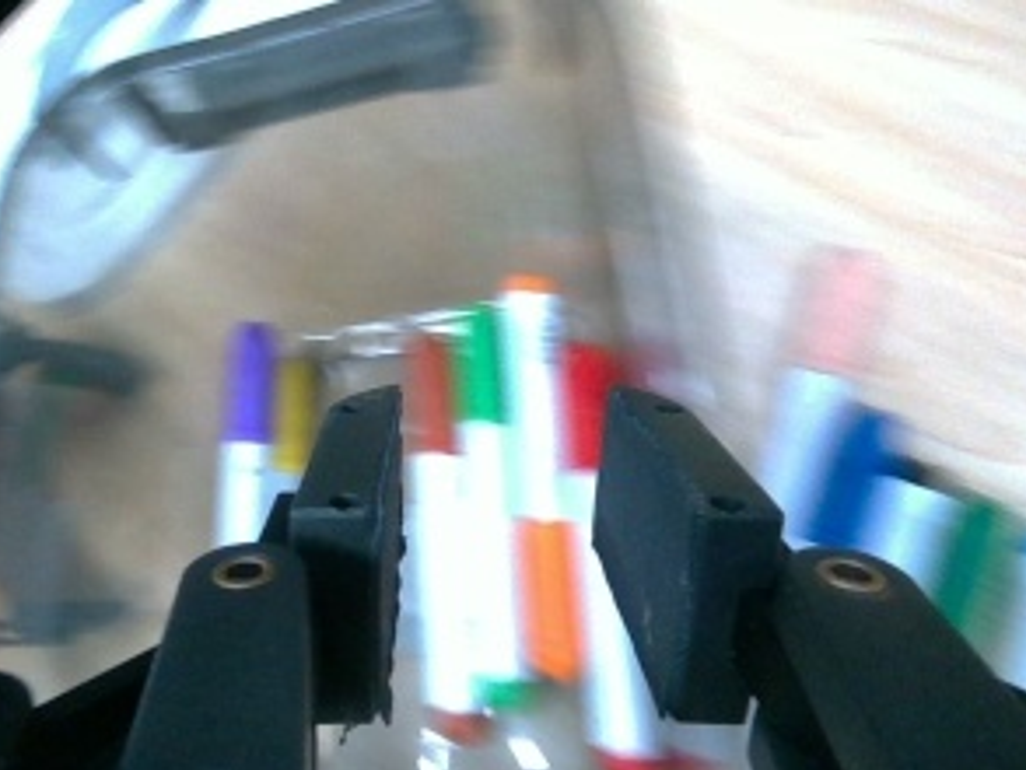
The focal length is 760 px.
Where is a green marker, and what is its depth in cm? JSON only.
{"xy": [505, 684], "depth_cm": 23.2}
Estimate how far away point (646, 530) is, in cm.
8.6
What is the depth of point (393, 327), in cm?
29.9
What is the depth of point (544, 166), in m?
0.30
